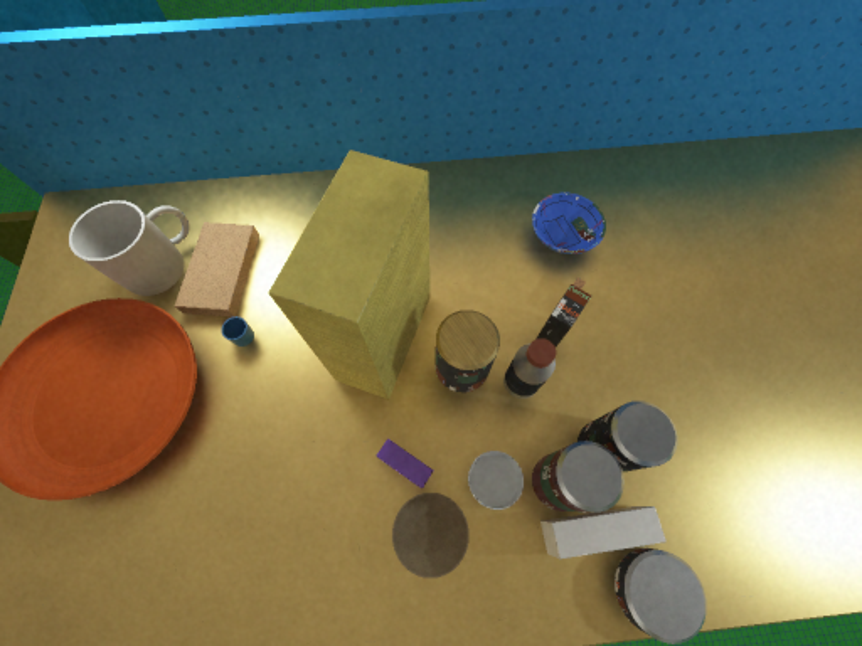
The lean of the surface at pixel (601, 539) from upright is 90 deg.
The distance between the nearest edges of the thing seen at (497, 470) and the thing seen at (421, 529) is 0.021m.
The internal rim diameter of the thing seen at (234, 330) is 0.030m.
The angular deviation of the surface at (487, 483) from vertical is 90 deg.
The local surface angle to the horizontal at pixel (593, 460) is 0 deg.
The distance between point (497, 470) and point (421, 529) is 0.115m.
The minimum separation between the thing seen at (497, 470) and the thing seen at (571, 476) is 0.013m.
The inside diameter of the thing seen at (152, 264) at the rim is 0.088m.
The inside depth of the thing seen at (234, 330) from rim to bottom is 0.027m.
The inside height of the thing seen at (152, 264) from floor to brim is 0.099m.
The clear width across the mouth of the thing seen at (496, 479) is 0.063m.
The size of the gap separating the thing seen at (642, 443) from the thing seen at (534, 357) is 0.073m.
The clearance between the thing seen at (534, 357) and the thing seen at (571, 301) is 0.029m.
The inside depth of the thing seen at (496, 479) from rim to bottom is 0.019m.
